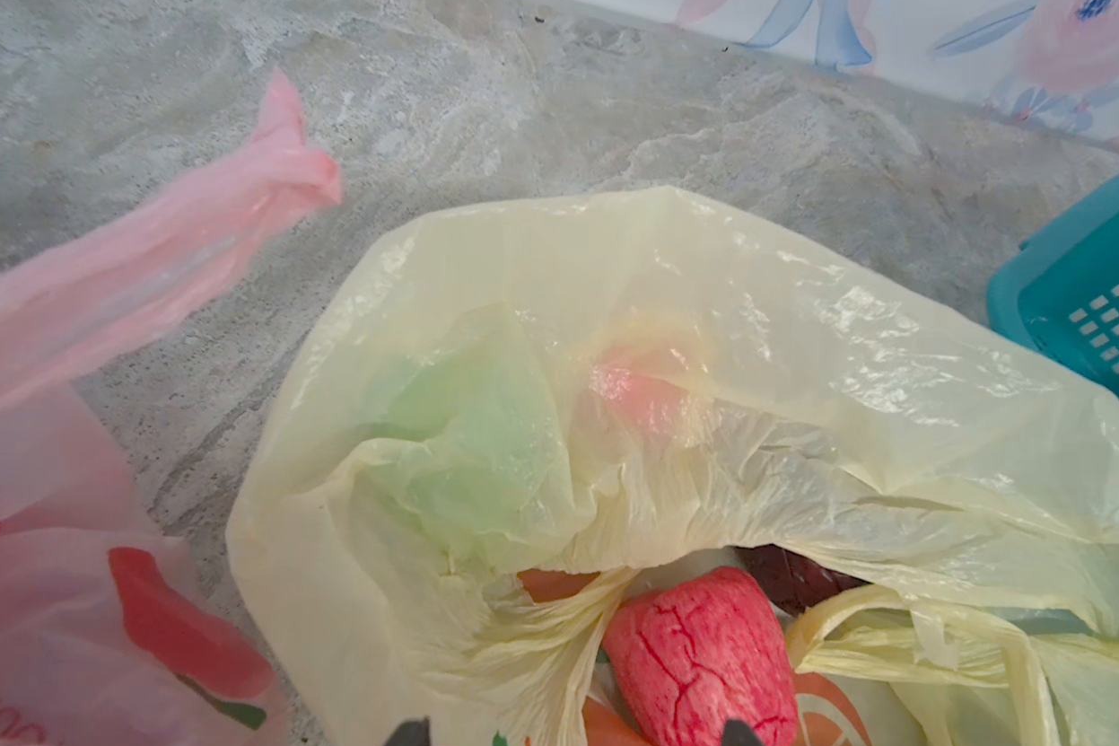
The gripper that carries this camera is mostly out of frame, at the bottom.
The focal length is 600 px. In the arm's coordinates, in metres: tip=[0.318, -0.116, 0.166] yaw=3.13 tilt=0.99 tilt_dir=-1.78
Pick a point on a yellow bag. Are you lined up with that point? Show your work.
Yellow bag: at (616, 381)
Spot straight below the gripper: (486, 745)
Error right in the image ≈ 0.038 m
Error up in the image ≈ 0.108 m
Image right, in the arm's axes = (cos(yaw), sin(yaw)) = (cos(3.13), sin(3.13)) = (-1.000, 0.012)
Image up, in the arm's axes = (-sin(yaw), cos(yaw)) = (-0.012, -1.000)
Move = error right · image right + error up · image up = 0.038 · (-1.000, 0.012) + 0.108 · (-0.012, -1.000) = (-0.039, -0.108) m
New position = tip + move = (0.318, -0.116) + (-0.039, -0.108) = (0.279, -0.224) m
Length of the move = √((-0.039)² + (-0.108)²) = 0.115 m
Lined up (within 0.02 m)? 0.115 ≥ 0.02, so no
